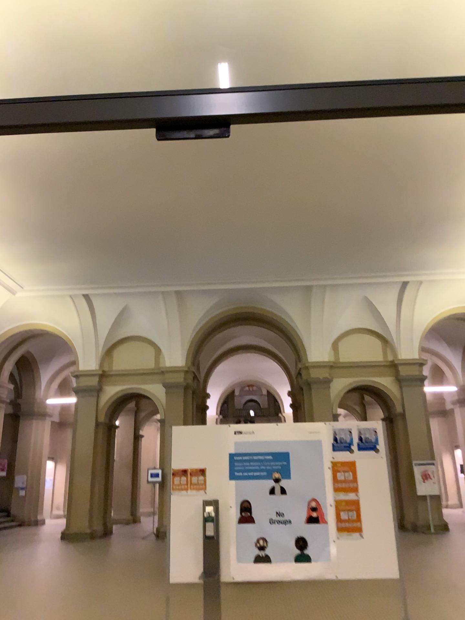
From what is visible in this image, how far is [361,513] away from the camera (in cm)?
411

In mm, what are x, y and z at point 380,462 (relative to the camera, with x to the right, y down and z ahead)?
(1216, 1302, 4211)

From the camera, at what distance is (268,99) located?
134 centimetres

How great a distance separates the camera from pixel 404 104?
1325 mm

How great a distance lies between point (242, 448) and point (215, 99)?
3443 mm

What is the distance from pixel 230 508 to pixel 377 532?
1179 millimetres

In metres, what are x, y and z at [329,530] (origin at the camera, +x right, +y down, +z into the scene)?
(0.78, 1.80, 4.08)

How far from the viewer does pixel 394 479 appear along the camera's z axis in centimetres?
425

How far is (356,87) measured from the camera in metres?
1.35

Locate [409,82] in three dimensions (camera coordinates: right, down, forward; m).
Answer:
(0.47, -0.58, 1.35)

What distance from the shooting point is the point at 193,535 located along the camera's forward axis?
410 centimetres

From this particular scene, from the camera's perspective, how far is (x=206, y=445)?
434cm

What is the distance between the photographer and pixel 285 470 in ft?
13.9

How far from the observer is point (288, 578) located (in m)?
3.98

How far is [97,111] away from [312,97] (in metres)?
0.56

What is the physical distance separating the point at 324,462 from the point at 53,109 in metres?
3.63
